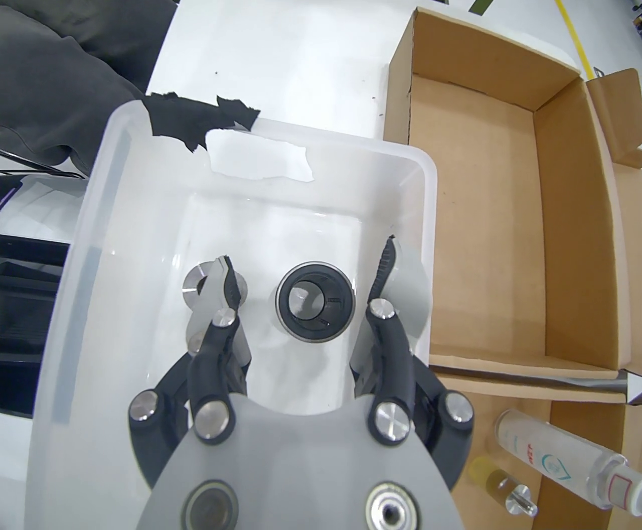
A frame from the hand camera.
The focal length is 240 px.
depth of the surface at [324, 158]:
16.0 centimeters
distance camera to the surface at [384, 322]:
8.3 centimeters
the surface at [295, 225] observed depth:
23.3 centimeters
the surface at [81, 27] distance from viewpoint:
31.8 centimeters
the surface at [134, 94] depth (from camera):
33.1 centimeters
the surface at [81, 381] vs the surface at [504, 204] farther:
the surface at [504, 204]
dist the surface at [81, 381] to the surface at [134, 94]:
39.1 centimeters
